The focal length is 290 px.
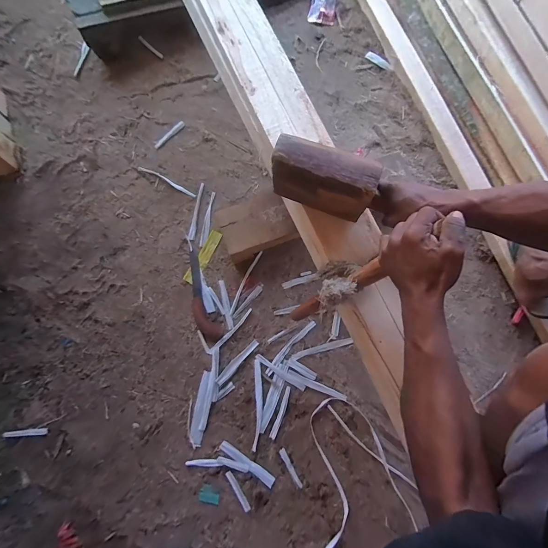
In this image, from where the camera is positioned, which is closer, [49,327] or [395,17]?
[49,327]

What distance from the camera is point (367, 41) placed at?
964 mm

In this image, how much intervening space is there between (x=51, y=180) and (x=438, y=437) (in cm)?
108.2

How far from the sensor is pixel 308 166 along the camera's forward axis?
0.476m

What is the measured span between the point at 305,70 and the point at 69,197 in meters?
0.842

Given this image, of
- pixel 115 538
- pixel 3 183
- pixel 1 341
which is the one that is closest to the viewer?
pixel 115 538

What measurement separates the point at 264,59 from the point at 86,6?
0.613 m

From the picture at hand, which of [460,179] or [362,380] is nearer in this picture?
[362,380]

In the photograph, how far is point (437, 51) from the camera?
88.8 cm

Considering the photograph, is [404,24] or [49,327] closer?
[49,327]

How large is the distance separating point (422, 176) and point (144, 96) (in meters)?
0.884

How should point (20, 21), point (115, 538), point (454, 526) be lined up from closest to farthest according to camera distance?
point (454, 526)
point (115, 538)
point (20, 21)

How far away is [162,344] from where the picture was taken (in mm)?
767

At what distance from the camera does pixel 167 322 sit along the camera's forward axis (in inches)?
30.96

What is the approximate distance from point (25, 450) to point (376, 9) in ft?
5.220

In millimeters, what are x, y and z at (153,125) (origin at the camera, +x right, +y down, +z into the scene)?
(-374, -460, 921)

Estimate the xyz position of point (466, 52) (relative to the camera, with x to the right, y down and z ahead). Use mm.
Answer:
(577, -659, 869)

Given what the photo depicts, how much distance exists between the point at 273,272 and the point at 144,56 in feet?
2.710

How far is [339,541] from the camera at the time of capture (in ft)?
2.193

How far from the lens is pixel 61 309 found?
2.600 feet

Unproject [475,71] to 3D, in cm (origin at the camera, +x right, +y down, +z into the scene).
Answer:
(58.6, -58.7, 84.5)

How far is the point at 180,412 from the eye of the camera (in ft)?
2.385

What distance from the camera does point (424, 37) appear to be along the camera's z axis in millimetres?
902
